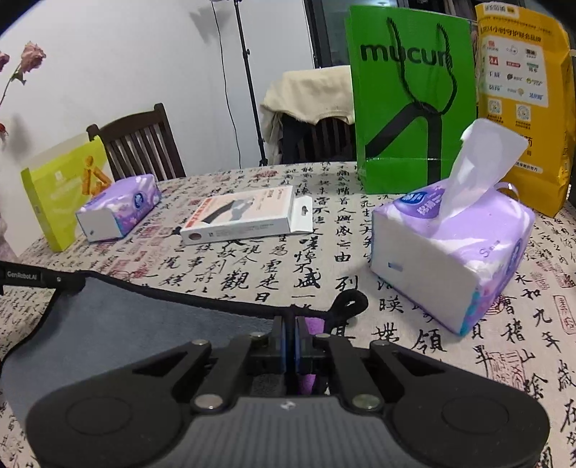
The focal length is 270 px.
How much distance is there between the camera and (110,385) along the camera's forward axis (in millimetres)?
53

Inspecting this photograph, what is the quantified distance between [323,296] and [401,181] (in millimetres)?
224

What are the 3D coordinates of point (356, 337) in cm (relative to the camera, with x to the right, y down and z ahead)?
(4.5, 5.2, 16.9)

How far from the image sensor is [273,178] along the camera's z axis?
1.480ft

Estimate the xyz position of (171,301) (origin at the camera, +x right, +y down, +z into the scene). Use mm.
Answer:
(-101, 37, 212)

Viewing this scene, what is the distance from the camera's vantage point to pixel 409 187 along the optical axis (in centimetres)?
33.5

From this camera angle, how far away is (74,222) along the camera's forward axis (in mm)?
394

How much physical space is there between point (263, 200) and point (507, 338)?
11.42 inches

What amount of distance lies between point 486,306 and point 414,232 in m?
0.075

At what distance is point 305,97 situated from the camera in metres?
0.990

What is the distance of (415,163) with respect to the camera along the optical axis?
31.5cm

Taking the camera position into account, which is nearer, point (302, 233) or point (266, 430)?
point (266, 430)

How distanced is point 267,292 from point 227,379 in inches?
6.13

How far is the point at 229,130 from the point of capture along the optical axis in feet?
4.727

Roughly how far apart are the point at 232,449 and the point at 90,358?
20.6 centimetres

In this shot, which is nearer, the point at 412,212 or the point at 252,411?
the point at 252,411

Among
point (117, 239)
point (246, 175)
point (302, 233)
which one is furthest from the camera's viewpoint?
point (246, 175)

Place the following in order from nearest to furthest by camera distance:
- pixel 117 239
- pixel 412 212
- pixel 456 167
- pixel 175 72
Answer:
pixel 456 167
pixel 412 212
pixel 117 239
pixel 175 72

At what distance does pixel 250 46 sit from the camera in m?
1.192

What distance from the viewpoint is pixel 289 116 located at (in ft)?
3.362

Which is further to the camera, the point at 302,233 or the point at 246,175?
the point at 246,175

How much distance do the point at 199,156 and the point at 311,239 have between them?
1.175 meters

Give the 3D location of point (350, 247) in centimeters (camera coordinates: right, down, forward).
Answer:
(5.9, -1.1, 25.5)
